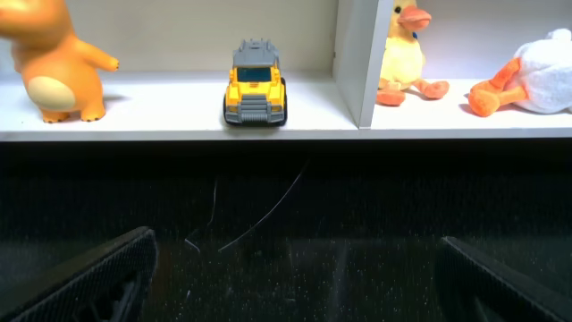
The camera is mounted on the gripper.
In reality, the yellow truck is 0.054 metres wide.
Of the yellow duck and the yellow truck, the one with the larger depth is the yellow duck.
